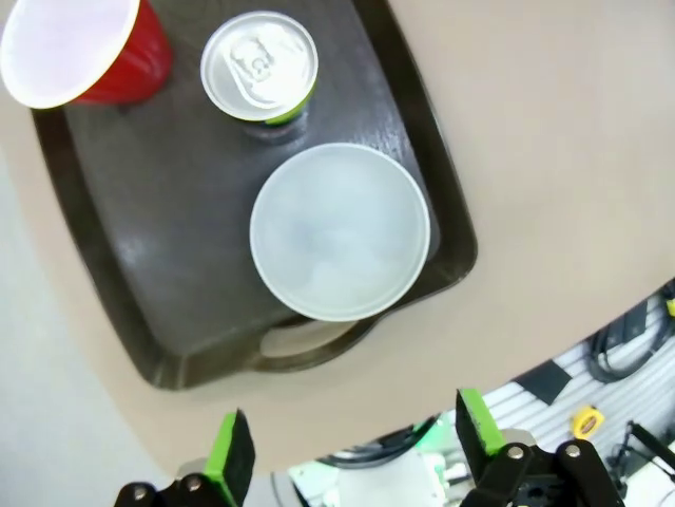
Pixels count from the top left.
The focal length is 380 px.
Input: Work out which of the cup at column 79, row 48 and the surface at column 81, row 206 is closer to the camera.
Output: It's the cup at column 79, row 48.
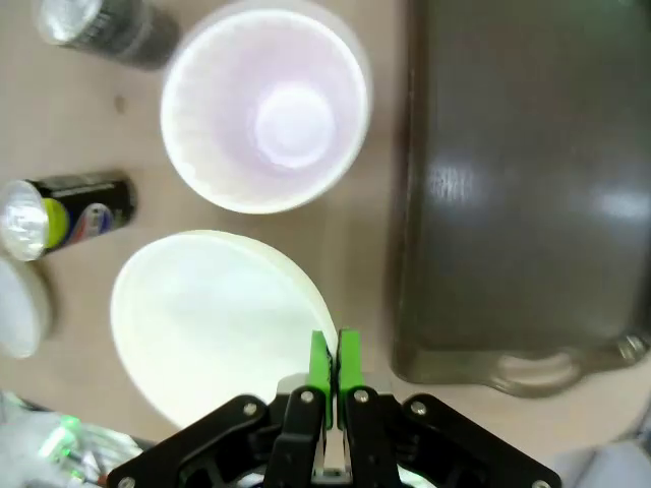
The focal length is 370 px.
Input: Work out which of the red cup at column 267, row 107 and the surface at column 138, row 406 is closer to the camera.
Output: It's the red cup at column 267, row 107.
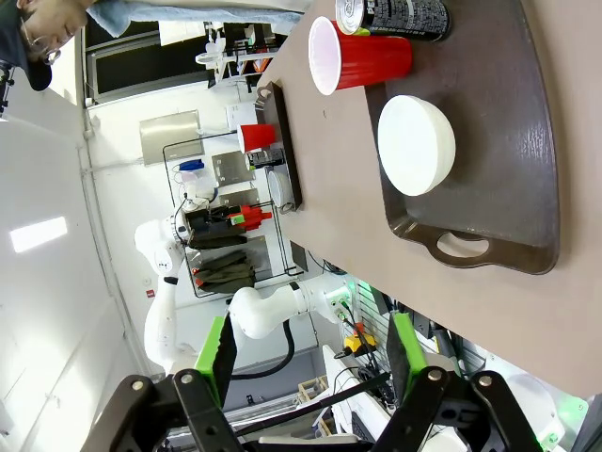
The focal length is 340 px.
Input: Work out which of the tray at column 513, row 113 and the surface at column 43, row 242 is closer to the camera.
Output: It's the tray at column 513, row 113.
